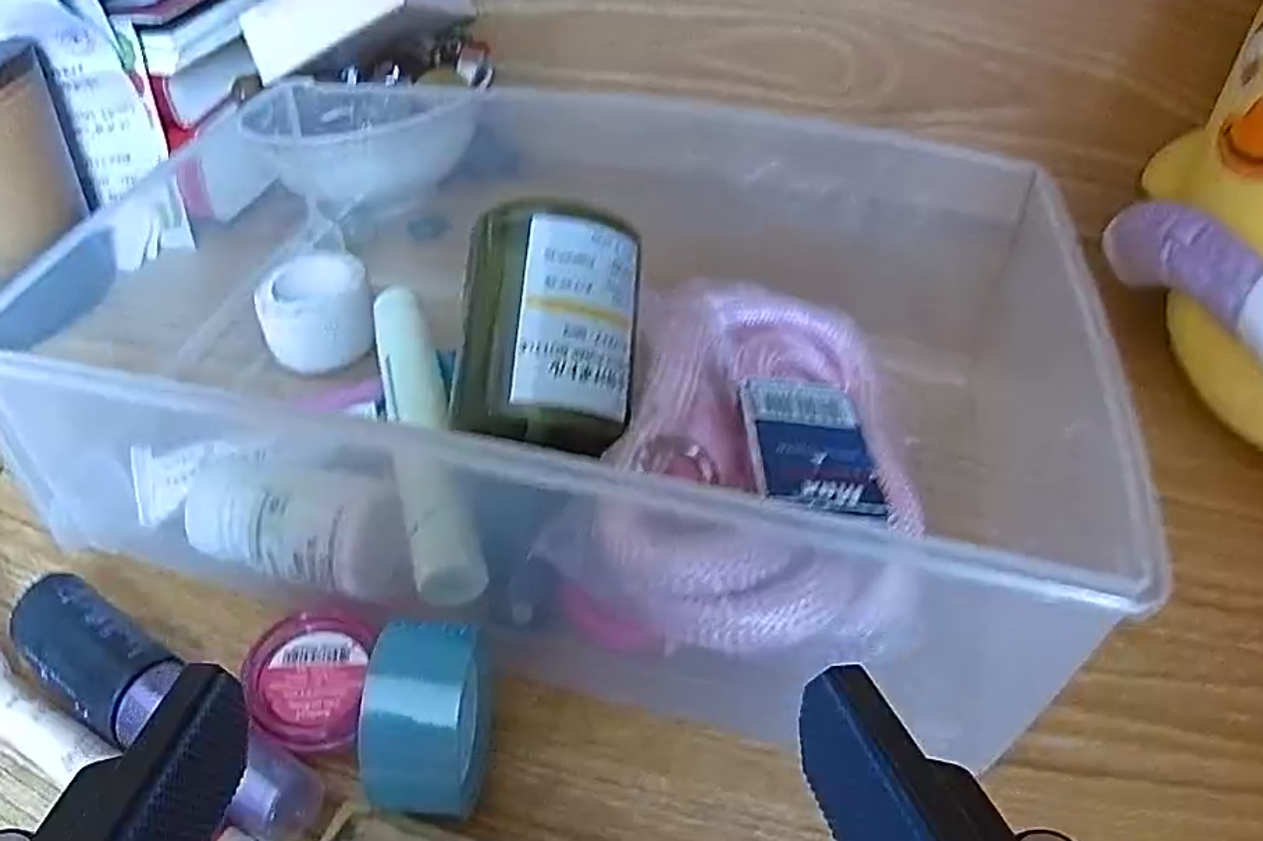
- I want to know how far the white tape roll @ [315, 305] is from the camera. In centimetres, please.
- Maybe 25.9 cm.
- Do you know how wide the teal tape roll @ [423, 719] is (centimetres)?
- I'd say 2.4 cm.
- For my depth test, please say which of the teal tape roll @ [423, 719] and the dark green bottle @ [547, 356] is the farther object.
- Looks like the dark green bottle.
